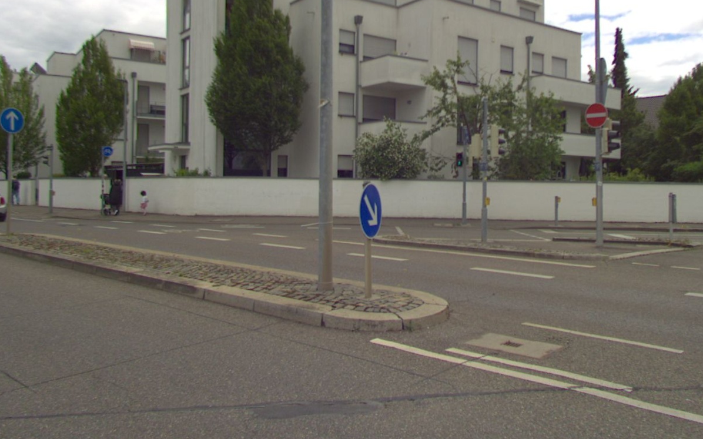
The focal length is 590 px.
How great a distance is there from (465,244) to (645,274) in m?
4.44

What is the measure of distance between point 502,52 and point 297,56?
34.5 ft

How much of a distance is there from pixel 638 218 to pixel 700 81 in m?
15.0

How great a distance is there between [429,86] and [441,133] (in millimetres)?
2189

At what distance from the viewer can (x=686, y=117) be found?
104ft

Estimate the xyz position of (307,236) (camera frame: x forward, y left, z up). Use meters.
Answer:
(16.94, 1.24, -0.46)

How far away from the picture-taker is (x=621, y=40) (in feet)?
159

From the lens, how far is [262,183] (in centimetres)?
2466

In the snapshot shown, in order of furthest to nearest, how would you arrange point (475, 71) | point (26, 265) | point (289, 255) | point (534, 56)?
point (534, 56)
point (475, 71)
point (289, 255)
point (26, 265)

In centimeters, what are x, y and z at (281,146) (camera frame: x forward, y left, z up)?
(2569, 305, 315)

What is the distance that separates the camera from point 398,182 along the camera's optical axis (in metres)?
24.0

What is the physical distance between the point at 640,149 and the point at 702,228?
16.6 meters

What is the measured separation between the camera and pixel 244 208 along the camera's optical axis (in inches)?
978

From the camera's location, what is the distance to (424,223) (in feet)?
75.1

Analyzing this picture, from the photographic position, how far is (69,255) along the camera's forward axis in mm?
10470

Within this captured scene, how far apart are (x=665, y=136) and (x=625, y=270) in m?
27.4

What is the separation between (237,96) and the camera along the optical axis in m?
24.1

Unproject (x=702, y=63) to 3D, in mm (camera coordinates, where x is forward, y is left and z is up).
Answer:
(32928, -20753, 8946)

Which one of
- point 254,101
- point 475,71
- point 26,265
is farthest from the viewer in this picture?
point 475,71

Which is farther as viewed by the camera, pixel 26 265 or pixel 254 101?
pixel 254 101

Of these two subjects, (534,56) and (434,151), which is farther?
(534,56)

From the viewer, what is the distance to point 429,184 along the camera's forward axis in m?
23.9
